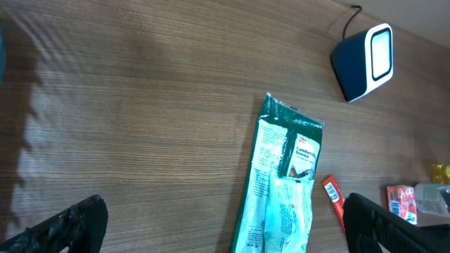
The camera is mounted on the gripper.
Find the left/right offset of the barcode located at column 330, row 189 relative to the tips of the gripper. [centimetres] Round it. Reply in plain English.
Answer: Probably 19 cm to the right.
My fingers vs the packet located at column 288, row 133: how far apart, left to right? [centimetres] Round it. Reply in plain English.
Answer: Something like 10 cm to the right.
What's the approach-axis offset to the barcode located at column 330, row 189 from the fingertips? [centimetres] Round it. Reply in plain English.
Answer: It's 24 cm.
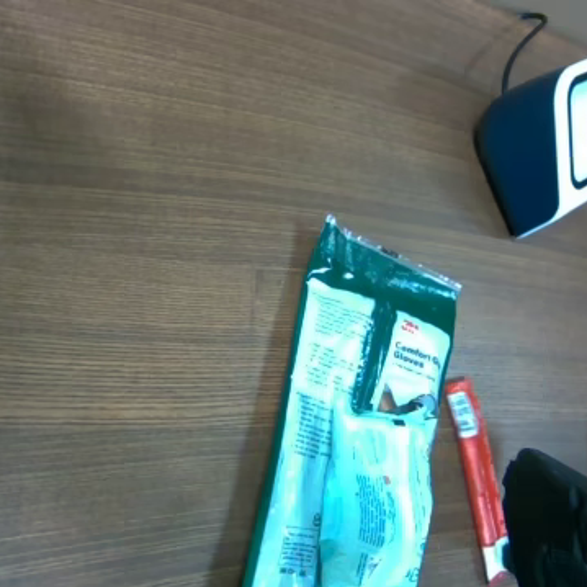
Find the left/right offset of the barcode relative to the tips of the gripper. [centimetres] Round it. Reply in plain English.
Answer: Probably 18 cm to the right.
My fingers vs the packet located at column 347, row 496: how far apart, left to right? [centimetres] Round it. Reply in plain English.
Answer: Something like 7 cm to the right.
What's the approach-axis offset to the packet located at column 347, row 496 from the fingertips? [centimetres] Round it. Reply in plain English.
Answer: It's 16 cm.
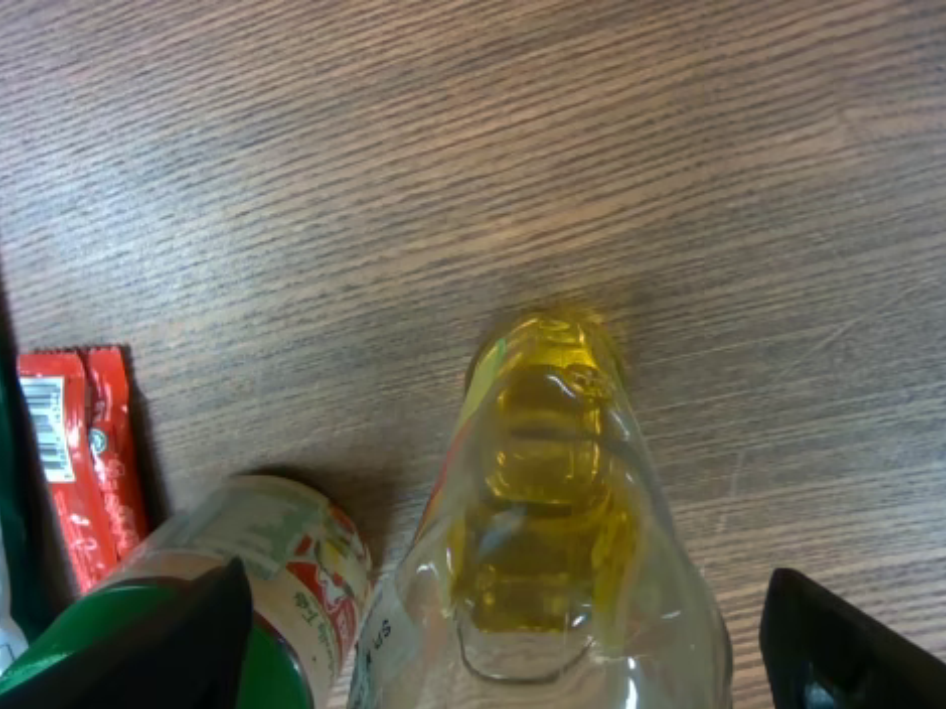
Find the left/right offset of the barcode relative to the tips of the gripper. [centimetres] Round it. Reply in plain English.
Answer: Probably 14 cm to the left.
What's the approach-axis offset to the barcode from the fingertips? [centimetres] Round it. Reply in plain English.
Answer: It's 10 cm.
